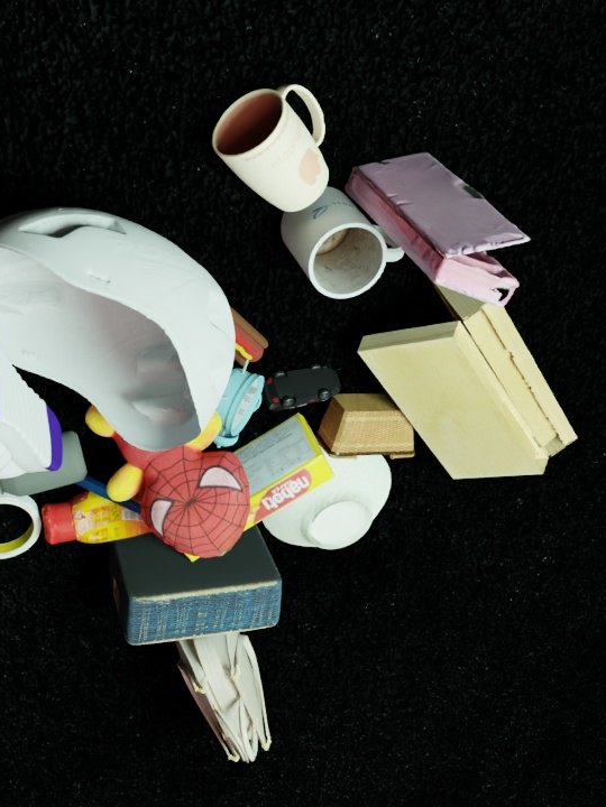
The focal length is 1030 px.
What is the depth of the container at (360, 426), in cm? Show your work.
Endpoints: (317, 430), (414, 434)
Real span ≈ 11.7 cm
Span in the image = √((414 - 317)² + (434 - 430)²) = 97 px
Distance from the camera = focal length · real span / span in the image = 1030 · 11.7 / 97 = 124.2 cm
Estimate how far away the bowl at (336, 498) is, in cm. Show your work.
Endpoints: (383, 456), (294, 545)
Real span ≈ 15.9 cm
Span in the image = √((383 - 294)² + (545 - 456)²) = 126 px
Distance from the camera = focal length · real span / span in the image = 1030 · 15.9 / 126 = 130.0 cm
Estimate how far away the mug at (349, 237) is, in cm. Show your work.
Endpoints: (283, 213), (363, 293)
Real span ≈ 11.8 cm
Span in the image = √((363 - 283)² + (293 - 213)²) = 113 px
Distance from the camera = focal length · real span / span in the image = 1030 · 11.8 / 113 = 107.6 cm
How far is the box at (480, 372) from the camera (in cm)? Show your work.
Endpoints: (436, 288), (557, 452)
Real span ≈ 23.5 cm
Span in the image = √((557 - 436)² + (452 - 288)²) = 204 px
Distance from the camera = focal length · real span / span in the image = 1030 · 23.5 / 204 = 118.7 cm
